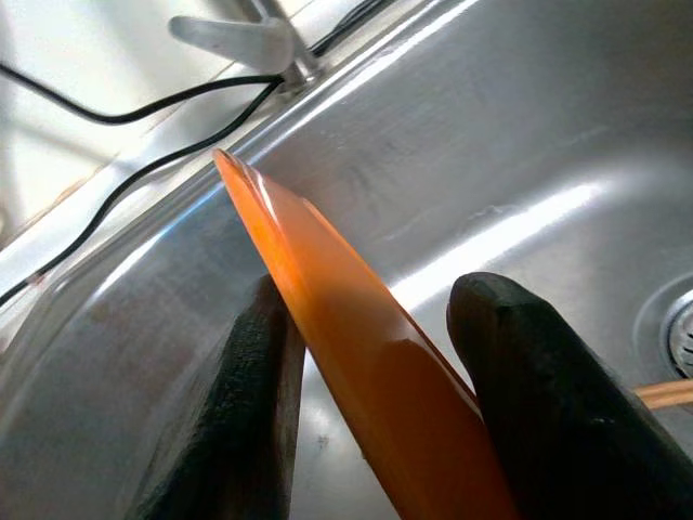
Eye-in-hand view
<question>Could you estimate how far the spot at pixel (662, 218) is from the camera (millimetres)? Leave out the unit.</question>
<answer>301</answer>
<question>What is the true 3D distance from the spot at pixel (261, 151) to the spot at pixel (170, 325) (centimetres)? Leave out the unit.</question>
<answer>14.1</answer>
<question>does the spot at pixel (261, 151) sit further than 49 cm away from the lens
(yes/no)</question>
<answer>No</answer>
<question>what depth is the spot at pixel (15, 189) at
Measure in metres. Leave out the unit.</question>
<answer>0.367</answer>
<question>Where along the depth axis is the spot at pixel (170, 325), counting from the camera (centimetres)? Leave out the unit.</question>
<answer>30.9</answer>
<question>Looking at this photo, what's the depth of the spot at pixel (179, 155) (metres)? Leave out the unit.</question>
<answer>0.356</answer>
